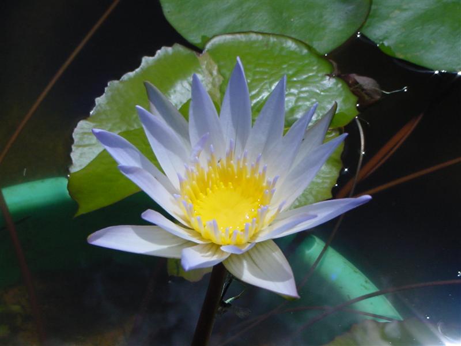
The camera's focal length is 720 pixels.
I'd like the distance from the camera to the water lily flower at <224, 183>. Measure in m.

0.345 meters

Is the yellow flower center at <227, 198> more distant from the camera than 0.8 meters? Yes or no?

No

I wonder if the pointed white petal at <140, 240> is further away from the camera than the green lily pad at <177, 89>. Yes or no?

No

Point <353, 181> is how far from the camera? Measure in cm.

43.2 centimeters

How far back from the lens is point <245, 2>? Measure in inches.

17.7 inches

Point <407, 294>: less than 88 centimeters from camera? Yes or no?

Yes

